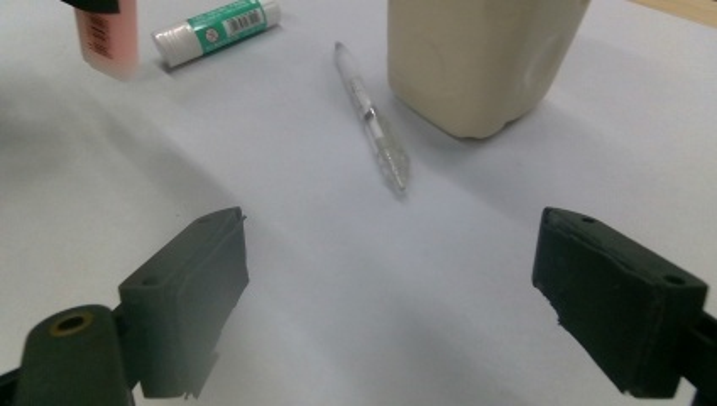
what is distance of the spot at pixel (491, 119) to the camera
Tell me briefly.
Somewhere near 196 millimeters.
Estimate how far from the lens the spot at pixel (692, 313) is. Tell me briefly.
Roughly 63 millimeters from the viewpoint.
Say which is more distant from the camera: the pen located at (372, 119) or the spot at pixel (332, 281). Tell me briefly.
It would be the pen located at (372, 119).
how far between the pen located at (372, 119) and the spot at pixel (48, 142)
Tell me briefly.
Estimated: 205 millimeters.
